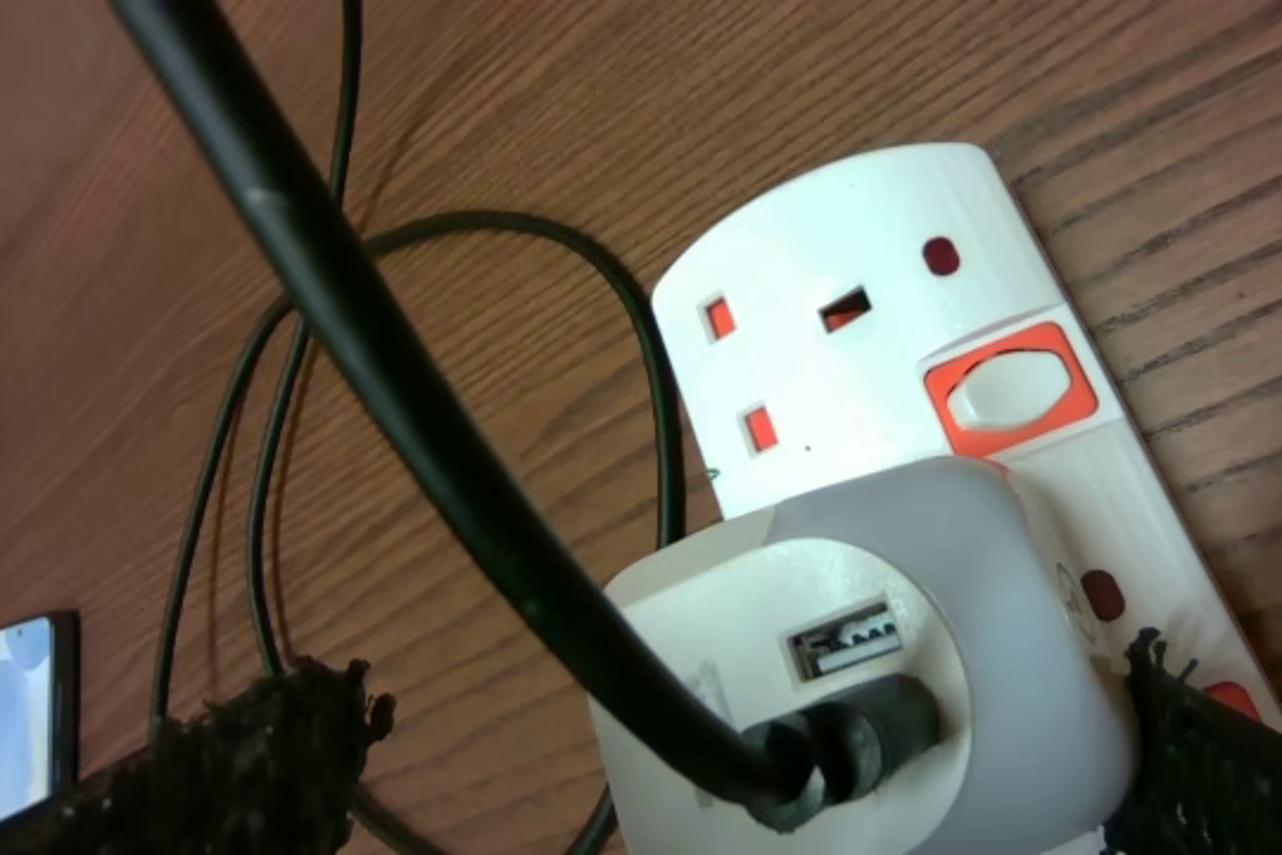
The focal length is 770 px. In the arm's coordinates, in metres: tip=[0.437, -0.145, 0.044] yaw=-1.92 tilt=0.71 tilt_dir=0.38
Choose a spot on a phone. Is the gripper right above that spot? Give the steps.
Phone: pixel (32, 678)
Spot straight below the gripper: (739, 706)
Error right in the picture ≈ -0.382 m
Error up in the picture ≈ -0.057 m (measured in the arm's xy plane; from this camera angle, the point appears above the landing spot)
Picture right, in the arm's axes = (cos(yaw), sin(yaw)) = (cos(-1.92), sin(-1.92)) = (-0.342, -0.940)
Picture up, in the arm's axes = (-sin(yaw), cos(yaw)) = (0.940, -0.342)
Move = error right × picture right + error up × picture up = -0.382 × (-0.342, -0.940) + (-0.057) × (0.940, -0.342) = (0.077, 0.379) m
Goal = tip + move = (0.437, -0.145) + (0.077, 0.379) = (0.514, 0.234) m
Length of the move = √(0.077² + 0.379²) = 0.387 m
Lined up (within 0.02 m)? 0.387 ≥ 0.02, so no
